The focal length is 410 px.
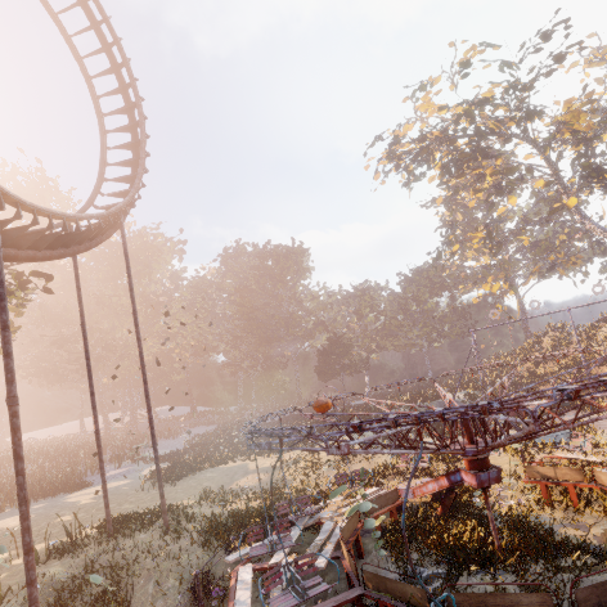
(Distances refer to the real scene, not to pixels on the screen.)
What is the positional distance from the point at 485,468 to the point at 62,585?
12.1 meters

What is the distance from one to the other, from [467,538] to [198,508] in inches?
394

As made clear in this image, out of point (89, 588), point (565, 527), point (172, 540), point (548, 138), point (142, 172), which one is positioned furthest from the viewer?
point (548, 138)

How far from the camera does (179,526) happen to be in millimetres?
13476

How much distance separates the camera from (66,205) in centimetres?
6511

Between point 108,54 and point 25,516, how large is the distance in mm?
19554

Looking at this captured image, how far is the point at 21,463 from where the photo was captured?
7.27 meters

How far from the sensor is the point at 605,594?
5.66 meters

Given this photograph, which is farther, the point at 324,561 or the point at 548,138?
the point at 548,138

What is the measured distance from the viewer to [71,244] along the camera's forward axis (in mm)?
13349

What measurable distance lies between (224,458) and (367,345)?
52817 mm

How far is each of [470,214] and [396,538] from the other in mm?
59003

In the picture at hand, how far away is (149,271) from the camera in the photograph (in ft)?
233

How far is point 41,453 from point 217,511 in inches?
1472

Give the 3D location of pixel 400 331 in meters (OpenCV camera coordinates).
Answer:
(15.11, 4.49, 63.64)

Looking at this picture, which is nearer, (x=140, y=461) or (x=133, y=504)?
(x=133, y=504)

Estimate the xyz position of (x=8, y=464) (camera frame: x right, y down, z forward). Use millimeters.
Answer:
(-26195, 14445, 35986)

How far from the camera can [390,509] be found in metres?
11.6

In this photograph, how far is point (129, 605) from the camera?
10656 millimetres

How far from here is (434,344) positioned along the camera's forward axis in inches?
2583

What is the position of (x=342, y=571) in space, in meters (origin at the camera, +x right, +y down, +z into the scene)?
(0.99, 6.72, 9.95)

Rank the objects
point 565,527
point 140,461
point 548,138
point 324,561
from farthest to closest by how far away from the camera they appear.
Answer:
point 140,461 > point 548,138 > point 565,527 > point 324,561
